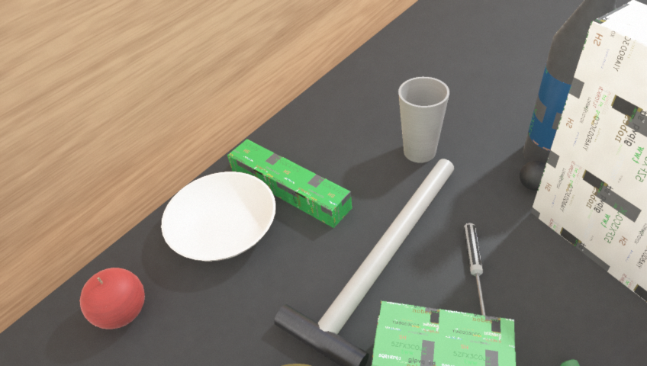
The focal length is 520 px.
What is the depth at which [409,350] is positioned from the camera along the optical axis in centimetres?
48.6

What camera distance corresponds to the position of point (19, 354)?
0.605 m

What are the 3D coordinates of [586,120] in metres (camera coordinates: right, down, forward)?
(0.274, -0.066, 0.537)

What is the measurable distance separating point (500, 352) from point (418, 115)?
0.328 metres

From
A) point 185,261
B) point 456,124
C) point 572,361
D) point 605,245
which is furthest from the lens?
point 456,124

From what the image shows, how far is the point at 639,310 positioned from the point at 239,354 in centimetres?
45.0

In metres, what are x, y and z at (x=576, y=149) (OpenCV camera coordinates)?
(0.278, -0.037, 0.566)

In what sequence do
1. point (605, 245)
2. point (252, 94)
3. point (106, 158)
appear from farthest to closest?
point (252, 94)
point (106, 158)
point (605, 245)

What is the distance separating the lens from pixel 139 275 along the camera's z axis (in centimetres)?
66.8

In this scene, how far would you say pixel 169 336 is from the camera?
0.604 meters

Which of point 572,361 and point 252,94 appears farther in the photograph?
point 252,94

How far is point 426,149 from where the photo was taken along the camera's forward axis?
2.427ft

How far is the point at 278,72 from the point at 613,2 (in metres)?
0.577

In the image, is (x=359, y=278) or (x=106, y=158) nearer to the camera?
(x=359, y=278)

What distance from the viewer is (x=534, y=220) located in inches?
26.49

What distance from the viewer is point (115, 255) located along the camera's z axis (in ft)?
2.279

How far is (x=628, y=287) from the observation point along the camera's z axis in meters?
0.595

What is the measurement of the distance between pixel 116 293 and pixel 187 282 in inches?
3.75

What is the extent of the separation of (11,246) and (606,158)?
0.741 metres

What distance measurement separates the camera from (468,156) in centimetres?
76.3

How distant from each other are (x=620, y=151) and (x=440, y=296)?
0.248 meters

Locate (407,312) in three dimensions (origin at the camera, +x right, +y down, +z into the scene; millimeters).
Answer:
(83, 129, 514)
